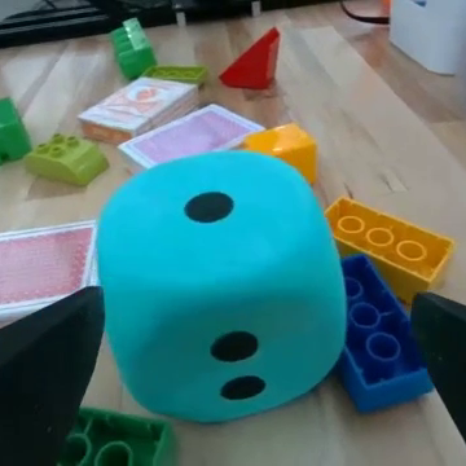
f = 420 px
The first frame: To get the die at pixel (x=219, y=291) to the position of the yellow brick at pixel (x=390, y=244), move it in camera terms 8.2 cm right, 1.2 cm up and 8.3 cm forward.
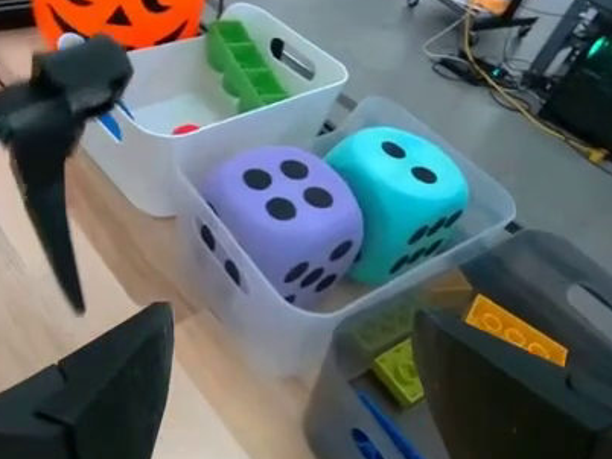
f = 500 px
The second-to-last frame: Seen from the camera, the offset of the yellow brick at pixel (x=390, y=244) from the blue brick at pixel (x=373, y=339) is 2.2 cm right, 3.7 cm up and 3.8 cm forward.
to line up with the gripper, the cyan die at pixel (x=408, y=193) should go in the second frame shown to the left.
